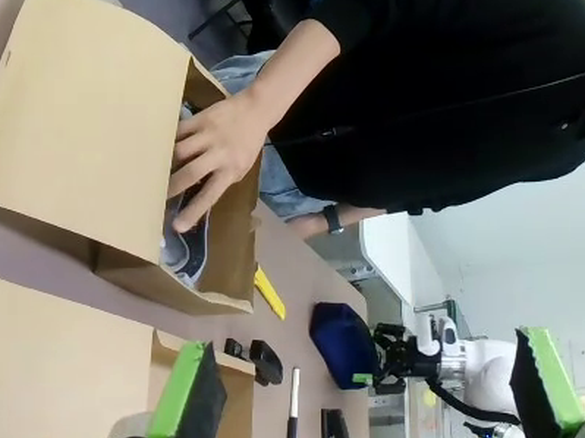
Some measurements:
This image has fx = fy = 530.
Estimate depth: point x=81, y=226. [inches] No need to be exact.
16 in.
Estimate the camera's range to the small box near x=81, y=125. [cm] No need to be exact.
43 cm.
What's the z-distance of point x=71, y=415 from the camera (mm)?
357 mm.
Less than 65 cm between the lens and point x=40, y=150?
Yep.
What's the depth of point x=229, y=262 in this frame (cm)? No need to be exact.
65 cm.
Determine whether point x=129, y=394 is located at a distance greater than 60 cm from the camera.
Nope.
